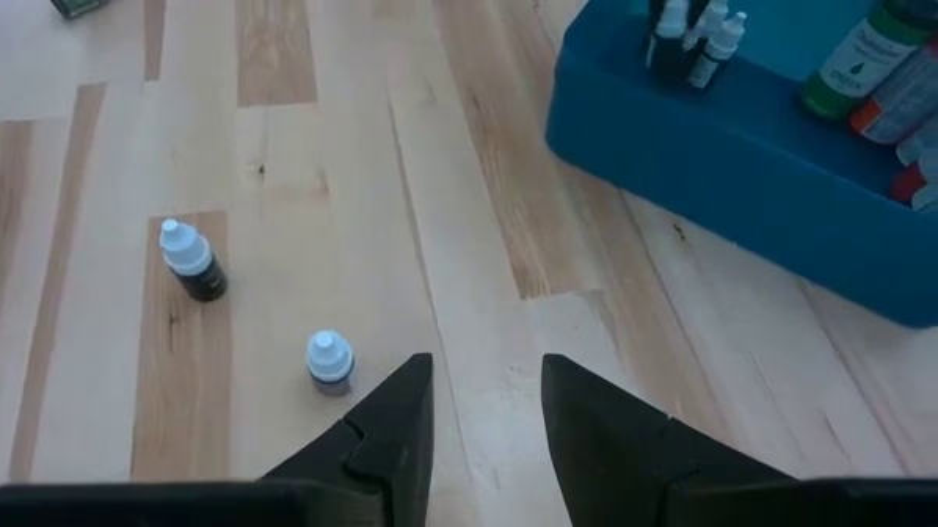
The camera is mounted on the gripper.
Prompt: How far is the white cap located at (x=328, y=352) from where the fingertips are?
Response: 3.7 inches.

Prompt: Operator question: is the small bottle located at (x=189, y=256) on the right of the gripper?
Response: No.

Prompt: How far does the camera sit from the small bottle located at (x=189, y=256)?
Response: 8.1 inches.

